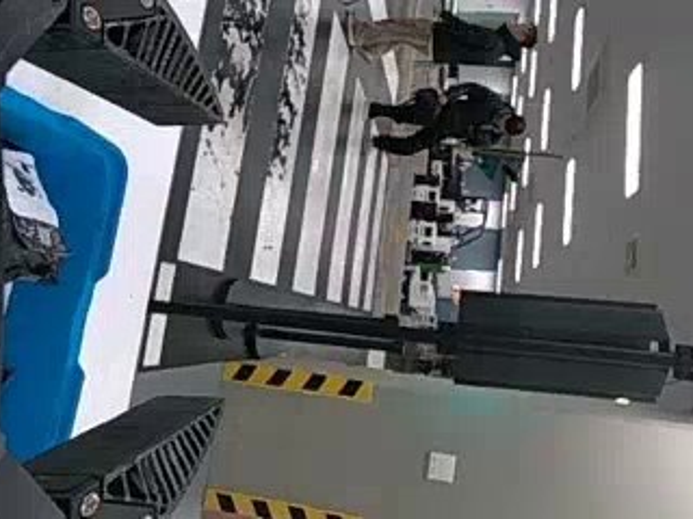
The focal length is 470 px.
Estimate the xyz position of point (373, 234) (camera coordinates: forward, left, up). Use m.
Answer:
(6.374, -0.383, 0.338)

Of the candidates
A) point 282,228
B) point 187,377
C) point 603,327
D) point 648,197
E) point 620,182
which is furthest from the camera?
point 620,182

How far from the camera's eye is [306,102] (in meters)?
3.33

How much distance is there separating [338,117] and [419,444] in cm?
292.4

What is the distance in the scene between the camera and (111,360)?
585mm

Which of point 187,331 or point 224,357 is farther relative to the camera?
point 224,357

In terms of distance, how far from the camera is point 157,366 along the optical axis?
6.501 feet

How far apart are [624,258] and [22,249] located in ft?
15.71

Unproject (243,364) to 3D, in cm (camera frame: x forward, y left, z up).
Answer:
(251.0, 52.4, -54.5)

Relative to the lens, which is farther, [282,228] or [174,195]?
[282,228]

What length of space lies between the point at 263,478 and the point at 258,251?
122.5cm

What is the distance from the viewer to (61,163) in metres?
0.44

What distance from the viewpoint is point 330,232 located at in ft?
14.16

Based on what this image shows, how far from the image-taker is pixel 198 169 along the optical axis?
6.954 ft

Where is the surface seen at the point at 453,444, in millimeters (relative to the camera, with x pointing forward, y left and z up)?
(2203, -515, -886)

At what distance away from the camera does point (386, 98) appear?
626.3cm

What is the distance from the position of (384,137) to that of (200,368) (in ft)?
13.92

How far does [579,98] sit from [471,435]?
19.777 feet

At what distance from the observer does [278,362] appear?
2803mm

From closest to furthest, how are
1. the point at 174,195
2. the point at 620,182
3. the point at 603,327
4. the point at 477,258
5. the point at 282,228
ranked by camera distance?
the point at 603,327 < the point at 174,195 < the point at 282,228 < the point at 620,182 < the point at 477,258

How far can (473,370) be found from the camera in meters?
1.64

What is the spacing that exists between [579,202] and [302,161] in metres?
4.34

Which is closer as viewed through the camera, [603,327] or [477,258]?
[603,327]
